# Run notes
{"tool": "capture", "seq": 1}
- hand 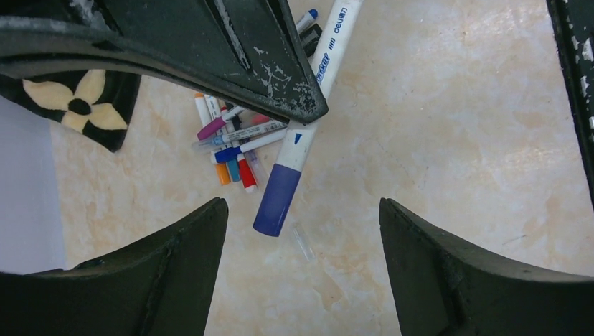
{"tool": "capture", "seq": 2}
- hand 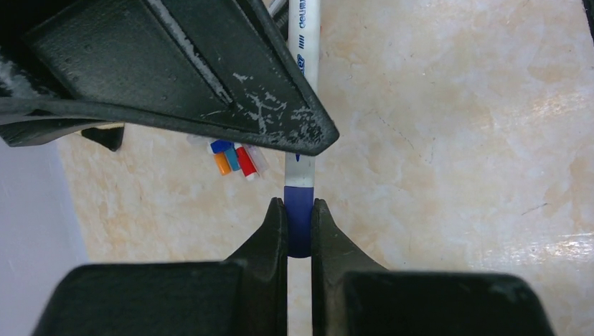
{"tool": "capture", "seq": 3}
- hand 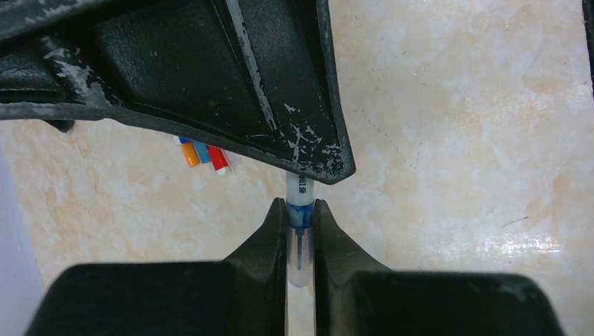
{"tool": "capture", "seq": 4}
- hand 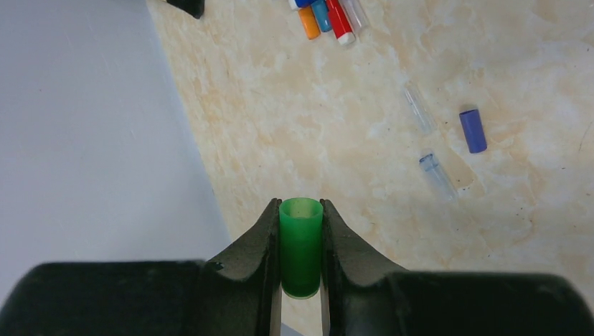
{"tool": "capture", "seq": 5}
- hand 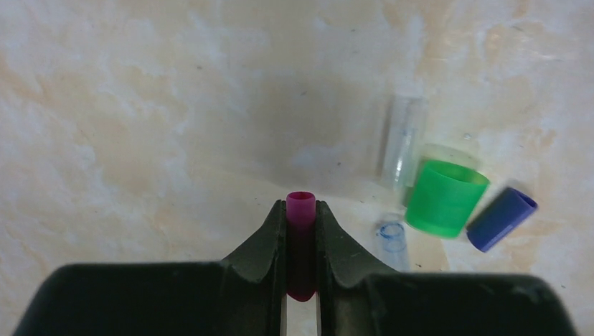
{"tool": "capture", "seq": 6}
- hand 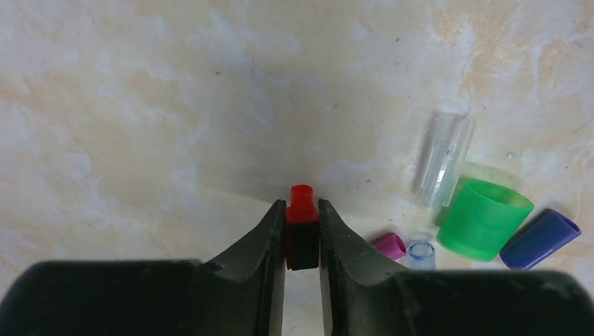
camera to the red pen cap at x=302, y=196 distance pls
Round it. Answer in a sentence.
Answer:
Looking through the camera, the red pen cap at x=302, y=196 is about 14 cm away.
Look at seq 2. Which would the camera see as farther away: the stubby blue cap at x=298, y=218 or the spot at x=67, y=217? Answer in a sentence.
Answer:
Comparing how far the stubby blue cap at x=298, y=218 and the spot at x=67, y=217 are from the camera, the farther is the spot at x=67, y=217.
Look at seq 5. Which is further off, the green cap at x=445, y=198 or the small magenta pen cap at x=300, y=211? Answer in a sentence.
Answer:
Measured from the camera, the farther of the green cap at x=445, y=198 and the small magenta pen cap at x=300, y=211 is the green cap.
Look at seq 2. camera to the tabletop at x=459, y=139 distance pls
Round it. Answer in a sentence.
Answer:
The tabletop at x=459, y=139 lies at roughly 26 cm from the camera.
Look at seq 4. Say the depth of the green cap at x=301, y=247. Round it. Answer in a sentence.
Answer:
Relative to the camera, the green cap at x=301, y=247 sits at a depth of 11 cm.
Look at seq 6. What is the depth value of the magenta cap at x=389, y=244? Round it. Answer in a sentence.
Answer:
Along the camera's viewing axis, the magenta cap at x=389, y=244 is 15 cm out.
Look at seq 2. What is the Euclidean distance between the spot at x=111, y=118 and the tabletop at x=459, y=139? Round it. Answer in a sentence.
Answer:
The segment joining the spot at x=111, y=118 and the tabletop at x=459, y=139 has a length of 26 cm.
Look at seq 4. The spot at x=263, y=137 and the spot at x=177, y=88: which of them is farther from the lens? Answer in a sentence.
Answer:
Comparing the spot at x=177, y=88 and the spot at x=263, y=137, the more distant object is the spot at x=177, y=88.
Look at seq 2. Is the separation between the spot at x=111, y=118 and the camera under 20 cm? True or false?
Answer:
true
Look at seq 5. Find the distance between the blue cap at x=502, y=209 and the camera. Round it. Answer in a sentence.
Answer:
The camera sees the blue cap at x=502, y=209 at a depth of 13 cm.
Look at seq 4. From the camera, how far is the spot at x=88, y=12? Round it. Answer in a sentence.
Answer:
From the lens, the spot at x=88, y=12 is about 49 cm away.
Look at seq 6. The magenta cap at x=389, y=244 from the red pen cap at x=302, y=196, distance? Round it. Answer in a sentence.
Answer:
The red pen cap at x=302, y=196 lies at a distance from the magenta cap at x=389, y=244 of about 5 cm.
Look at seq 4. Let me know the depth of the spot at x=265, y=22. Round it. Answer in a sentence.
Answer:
The distance from the camera to the spot at x=265, y=22 comes out to 34 cm.
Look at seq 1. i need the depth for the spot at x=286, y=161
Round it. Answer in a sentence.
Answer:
The camera sees the spot at x=286, y=161 at a depth of 13 cm.
